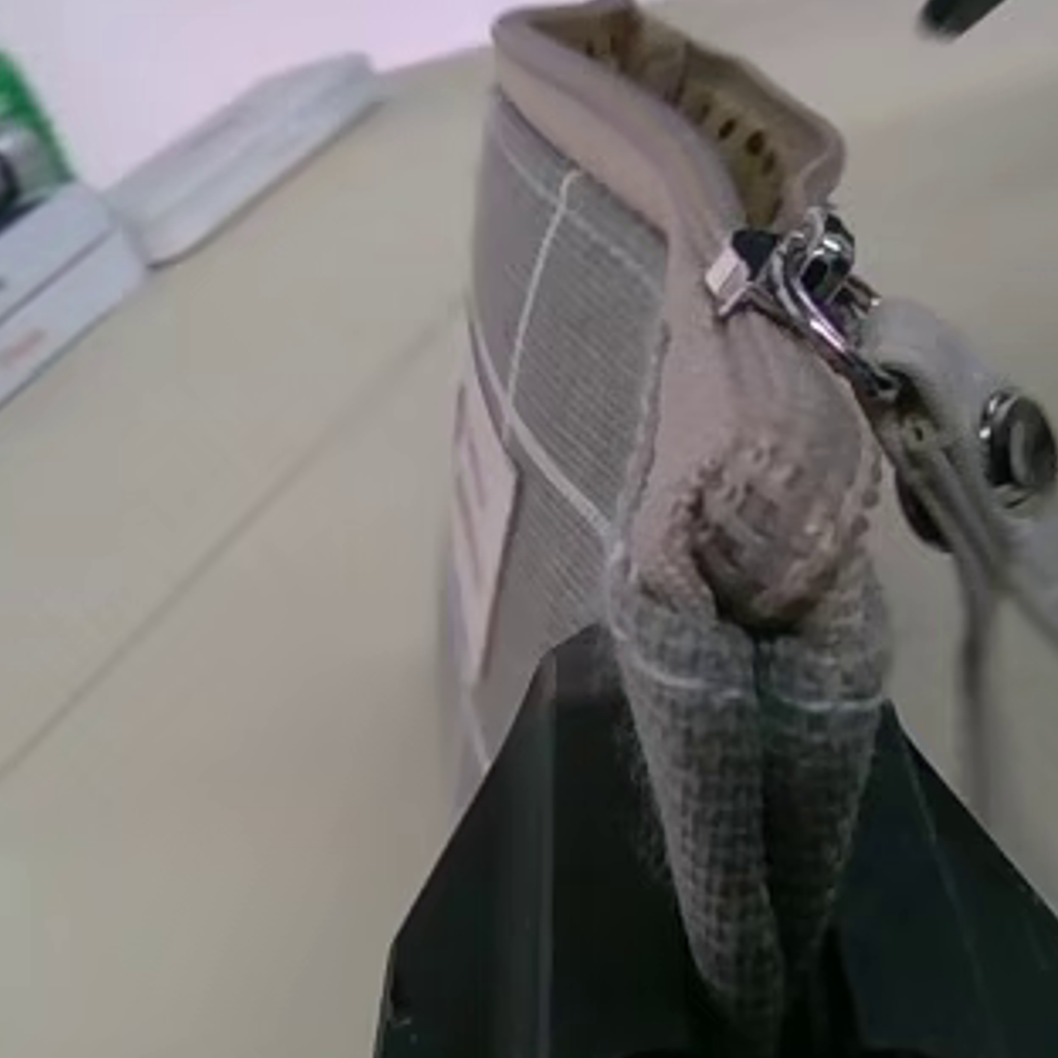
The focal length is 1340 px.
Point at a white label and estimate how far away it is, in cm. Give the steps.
Position in the image: (483, 483)
Opposite edges: (484, 395), (484, 666)
Apparent span = 666 - 395 = 271 px
Real span ≈ 3.3 cm
Distance = focal length × real span / apparent span = 1340 × 3.3 / 271 = 16.3 cm
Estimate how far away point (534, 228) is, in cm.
14.5
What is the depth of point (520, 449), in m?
0.147
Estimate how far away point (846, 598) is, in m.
0.064
